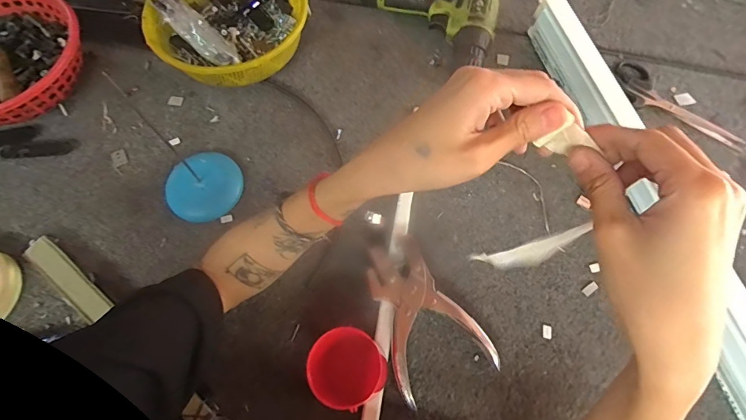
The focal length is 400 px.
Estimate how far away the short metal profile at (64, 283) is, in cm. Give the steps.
Edge pixels: (30, 242), (101, 316)
Physical size across the line of sight: about 10.4 cm
Size in the image = sqrt((101 - 30)^2 + (316 - 242)^2) = 103 px
Depth = focal length * physical size / size in the image = 400 * 10.4 / 103 = 40.4 cm
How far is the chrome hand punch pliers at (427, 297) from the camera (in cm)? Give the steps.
Edge pixels: (370, 250), (499, 368)
Physical size across the line of sight: about 17.5 cm
Size in the image = sqrt((499 - 370)^2 + (368 - 250)^2) = 175 px
Depth = focal length * physical size / size in the image = 400 * 17.5 / 175 = 40.0 cm
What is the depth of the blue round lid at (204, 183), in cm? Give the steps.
Edge pixels: (164, 187), (244, 187)
Physical size across the line of sight: about 9.0 cm
Size in the image = 244 - 164 = 80 px
Depth = focal length * physical size / size in the image = 400 * 9.0 / 80 = 45.0 cm
